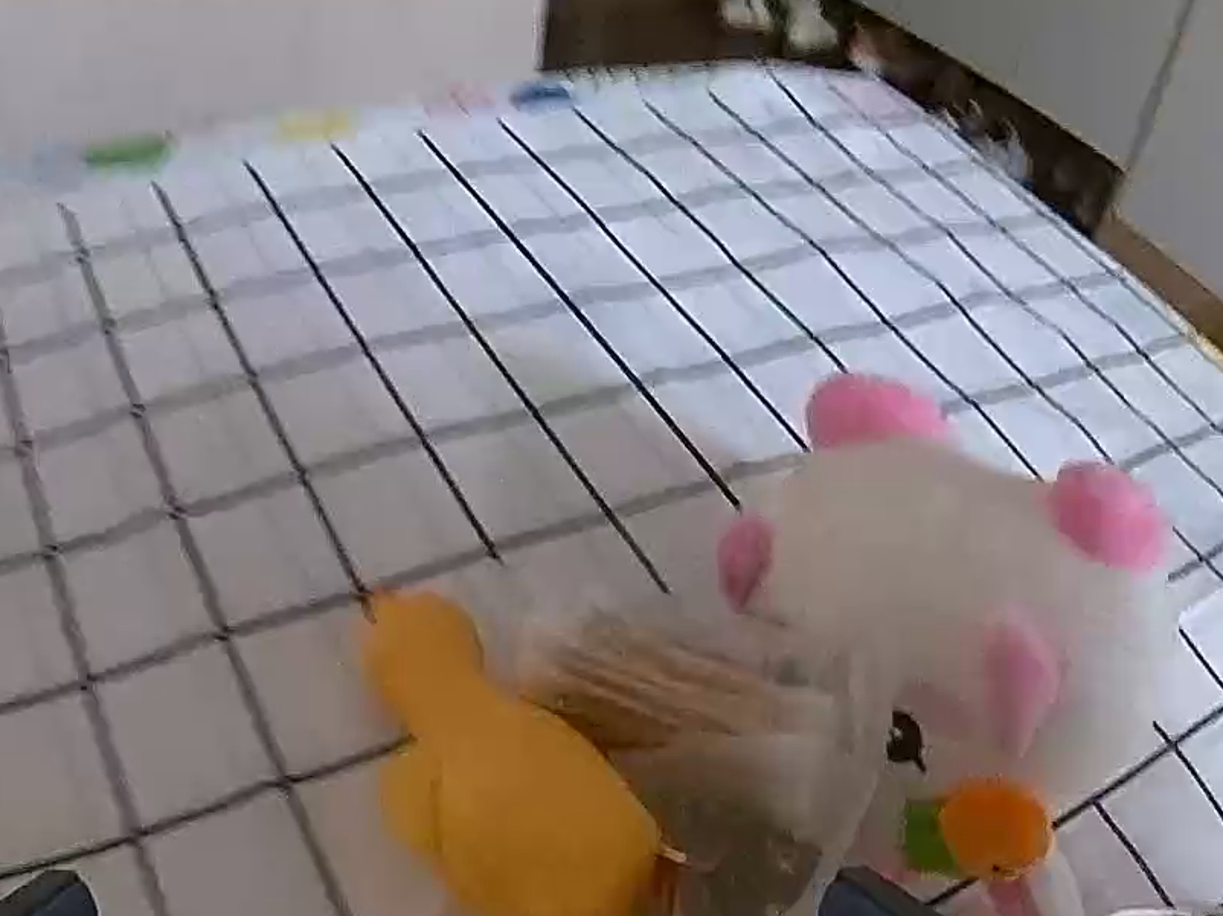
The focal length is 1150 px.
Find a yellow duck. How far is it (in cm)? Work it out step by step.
Pixel: (526, 820)
Edge pixels: (452, 893), (598, 751)
Apparent span = sqrt((598 - 452)^2 + (893 - 751)^2) = 204 px
True span ≈ 4.1 cm
Distance = focal length * true span / apparent span = 1150 * 4.1 / 204 = 23.1 cm
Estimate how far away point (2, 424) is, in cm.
33.8
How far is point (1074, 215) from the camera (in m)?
1.964
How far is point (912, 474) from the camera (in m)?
0.239
